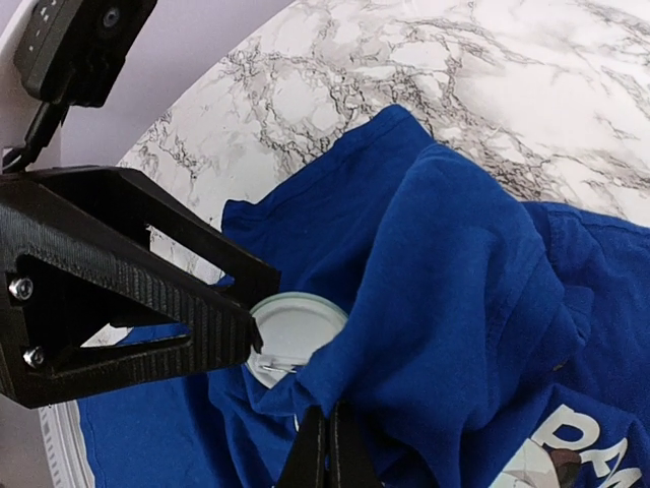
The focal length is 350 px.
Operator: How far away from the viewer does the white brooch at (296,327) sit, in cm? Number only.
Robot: 10.9
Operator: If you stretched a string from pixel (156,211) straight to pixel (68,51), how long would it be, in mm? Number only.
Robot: 65
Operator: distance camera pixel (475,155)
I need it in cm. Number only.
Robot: 20.9
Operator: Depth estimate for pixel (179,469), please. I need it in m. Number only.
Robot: 0.202
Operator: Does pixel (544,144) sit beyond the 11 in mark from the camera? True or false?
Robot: false
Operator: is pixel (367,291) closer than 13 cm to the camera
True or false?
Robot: true
